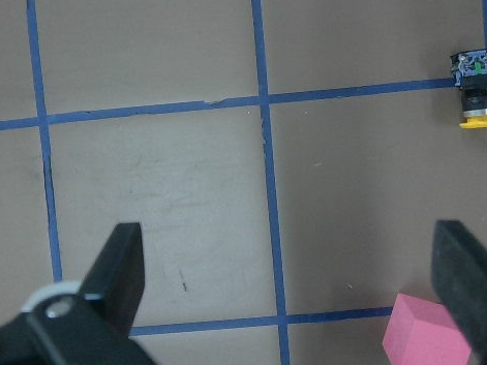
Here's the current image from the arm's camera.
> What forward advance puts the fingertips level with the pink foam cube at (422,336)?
~262 millimetres
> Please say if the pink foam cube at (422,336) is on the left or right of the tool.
right
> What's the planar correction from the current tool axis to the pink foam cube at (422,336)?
145 millimetres right, 230 millimetres down
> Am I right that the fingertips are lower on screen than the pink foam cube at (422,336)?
no
